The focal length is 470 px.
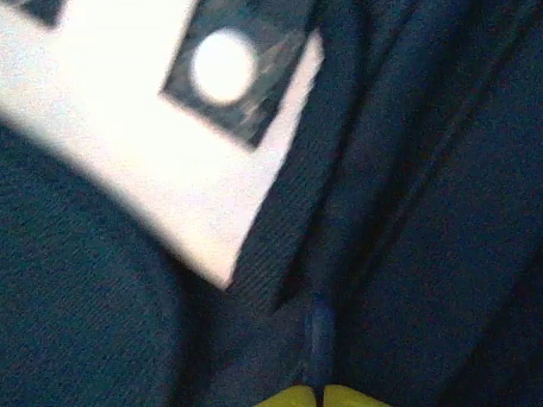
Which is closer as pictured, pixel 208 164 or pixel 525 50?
pixel 525 50

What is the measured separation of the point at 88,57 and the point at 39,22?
16mm

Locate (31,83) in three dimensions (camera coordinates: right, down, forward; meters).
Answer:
(-0.057, -0.028, 0.119)

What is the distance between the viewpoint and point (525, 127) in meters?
0.083

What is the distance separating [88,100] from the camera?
4.45 inches

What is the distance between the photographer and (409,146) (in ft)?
0.295

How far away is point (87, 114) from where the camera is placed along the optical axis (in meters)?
0.113

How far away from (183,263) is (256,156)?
31 mm

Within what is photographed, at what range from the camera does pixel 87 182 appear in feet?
0.371

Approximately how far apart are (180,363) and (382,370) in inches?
1.75

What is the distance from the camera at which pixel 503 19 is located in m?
0.083

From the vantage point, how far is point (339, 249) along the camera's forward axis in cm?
9.1

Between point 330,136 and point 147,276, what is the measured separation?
2.00 inches

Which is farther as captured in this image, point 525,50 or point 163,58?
point 163,58

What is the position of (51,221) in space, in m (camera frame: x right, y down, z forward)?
(-0.051, 0.005, 0.113)

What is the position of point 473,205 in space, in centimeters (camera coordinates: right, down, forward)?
(3.9, 0.0, 8.7)

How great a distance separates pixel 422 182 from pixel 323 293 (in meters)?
0.030

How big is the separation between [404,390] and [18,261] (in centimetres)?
9.5

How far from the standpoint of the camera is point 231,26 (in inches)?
3.78

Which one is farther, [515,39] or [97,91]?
[97,91]

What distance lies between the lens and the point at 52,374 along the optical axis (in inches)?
4.41
